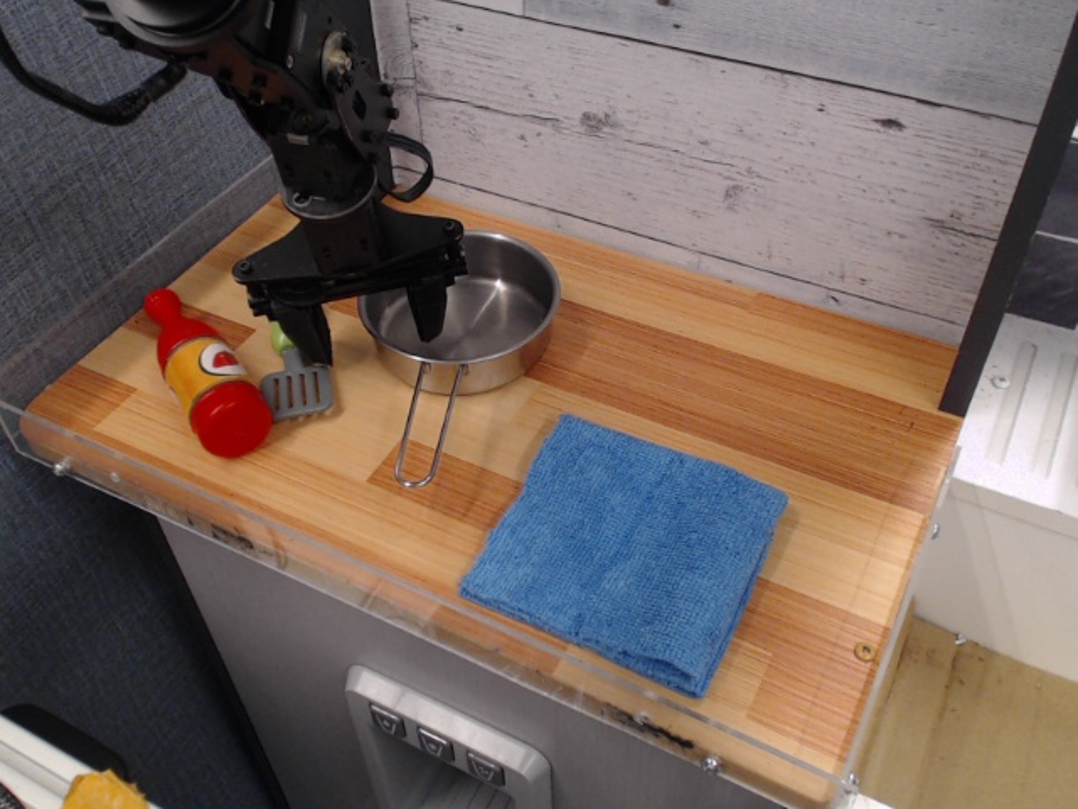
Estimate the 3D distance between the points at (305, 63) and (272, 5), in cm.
2.1
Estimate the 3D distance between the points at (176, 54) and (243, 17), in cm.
3.4
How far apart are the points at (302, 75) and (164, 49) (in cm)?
4.3
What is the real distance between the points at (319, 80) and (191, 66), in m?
0.041
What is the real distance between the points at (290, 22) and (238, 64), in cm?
2.1
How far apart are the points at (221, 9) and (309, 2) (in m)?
0.057
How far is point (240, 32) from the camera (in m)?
0.306
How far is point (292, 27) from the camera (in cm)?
32.4
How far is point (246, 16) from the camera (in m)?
0.306
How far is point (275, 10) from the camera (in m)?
0.325
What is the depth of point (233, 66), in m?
0.327
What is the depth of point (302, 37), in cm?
33.2
